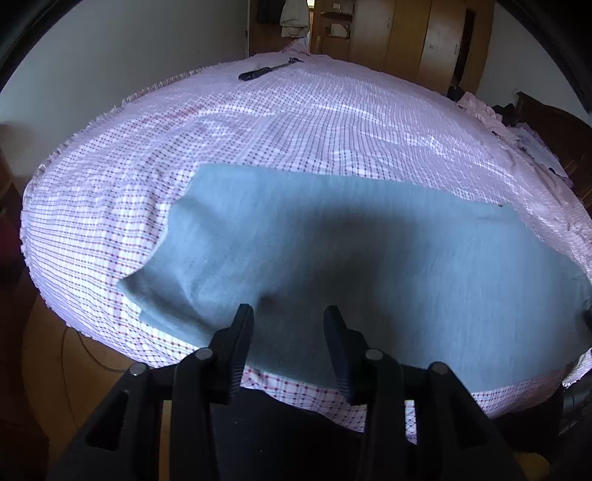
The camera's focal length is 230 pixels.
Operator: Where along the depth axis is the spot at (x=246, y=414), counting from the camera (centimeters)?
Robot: The depth is 13.1 cm.
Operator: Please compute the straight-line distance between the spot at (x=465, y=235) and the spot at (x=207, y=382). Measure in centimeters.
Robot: 22.0 cm or so.
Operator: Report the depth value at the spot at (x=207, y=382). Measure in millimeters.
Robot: Around 65 mm.
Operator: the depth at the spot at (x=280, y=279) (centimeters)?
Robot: About 14.3 cm.
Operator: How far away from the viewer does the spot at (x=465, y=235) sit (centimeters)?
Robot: 15.8 cm.
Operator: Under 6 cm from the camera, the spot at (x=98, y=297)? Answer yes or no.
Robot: no
